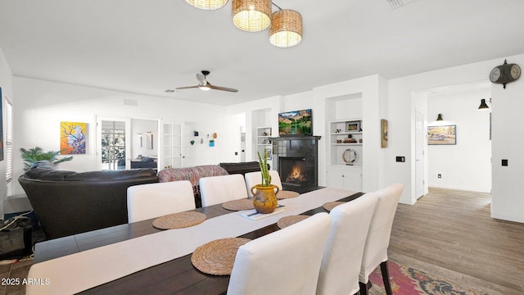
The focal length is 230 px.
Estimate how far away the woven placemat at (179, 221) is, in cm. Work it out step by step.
Opposite edges: (152, 225), (206, 216)
Actual size ~ 34.3 cm
Size in the image = sqrt((206 - 152)**2 + (225 - 216)**2) = 55 px
Distance from the camera = focal length * actual size / size in the image = 230 * 34.3 / 55 = 143.4 cm
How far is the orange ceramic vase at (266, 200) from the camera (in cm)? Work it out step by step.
Opposite edges: (261, 184), (261, 214)
Actual size ~ 20.3 cm
Size in the image = 214 - 184 = 30 px
Distance from the camera = focal length * actual size / size in the image = 230 * 20.3 / 30 = 155.6 cm
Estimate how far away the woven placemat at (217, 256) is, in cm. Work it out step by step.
Opposite edges: (191, 262), (250, 240)
Actual size ~ 27.3 cm
Size in the image = sqrt((250 - 191)**2 + (262 - 240)**2) = 63 px
Distance from the camera = focal length * actual size / size in the image = 230 * 27.3 / 63 = 99.7 cm
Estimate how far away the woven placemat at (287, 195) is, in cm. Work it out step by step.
Opposite edges: (276, 196), (299, 194)
Actual size ~ 22.1 cm
Size in the image = sqrt((299 - 276)**2 + (196 - 194)**2) = 23 px
Distance from the camera = focal length * actual size / size in the image = 230 * 22.1 / 23 = 221.0 cm
